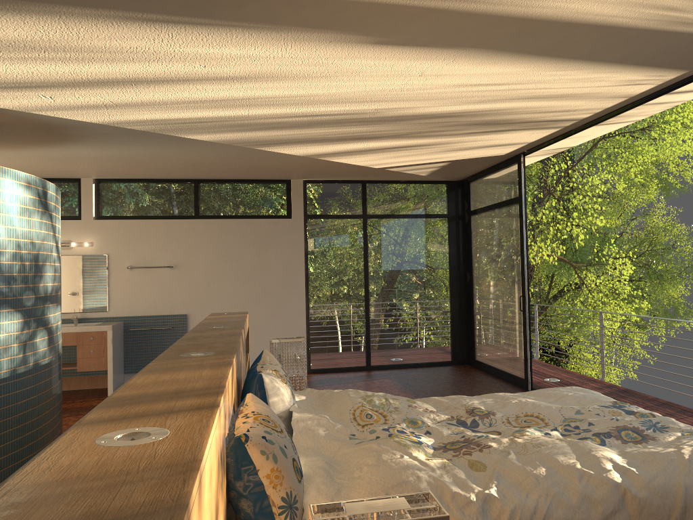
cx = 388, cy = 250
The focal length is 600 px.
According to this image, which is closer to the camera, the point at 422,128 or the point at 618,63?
the point at 618,63

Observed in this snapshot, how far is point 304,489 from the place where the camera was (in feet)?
6.31

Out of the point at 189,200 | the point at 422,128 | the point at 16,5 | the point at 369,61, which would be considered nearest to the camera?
the point at 16,5

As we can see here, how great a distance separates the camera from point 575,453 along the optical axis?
2.19 m

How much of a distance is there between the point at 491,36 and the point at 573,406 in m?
1.83

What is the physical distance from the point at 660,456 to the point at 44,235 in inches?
103

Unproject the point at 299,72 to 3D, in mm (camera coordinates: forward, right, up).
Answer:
(2344, -348, 701)

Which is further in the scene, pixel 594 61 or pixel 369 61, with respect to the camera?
pixel 594 61

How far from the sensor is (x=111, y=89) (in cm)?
216

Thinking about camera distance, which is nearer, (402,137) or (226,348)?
(226,348)

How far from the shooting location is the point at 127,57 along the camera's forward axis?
6.21ft

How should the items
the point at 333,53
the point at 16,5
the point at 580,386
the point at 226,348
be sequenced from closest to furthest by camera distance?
the point at 16,5 → the point at 333,53 → the point at 226,348 → the point at 580,386

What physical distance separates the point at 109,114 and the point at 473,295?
232 inches

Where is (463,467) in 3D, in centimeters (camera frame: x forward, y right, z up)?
(210, 26, -76)

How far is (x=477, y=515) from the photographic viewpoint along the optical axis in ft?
5.94

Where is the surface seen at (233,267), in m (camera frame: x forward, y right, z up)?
(7.37, -1.91, -0.20)

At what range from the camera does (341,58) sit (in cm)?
227

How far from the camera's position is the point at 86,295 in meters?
6.99

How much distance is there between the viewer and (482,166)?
689 cm

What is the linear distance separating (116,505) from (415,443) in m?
1.53

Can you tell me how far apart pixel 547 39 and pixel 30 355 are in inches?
97.8

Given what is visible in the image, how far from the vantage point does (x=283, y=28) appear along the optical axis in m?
1.89

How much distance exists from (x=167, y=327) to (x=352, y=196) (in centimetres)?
280
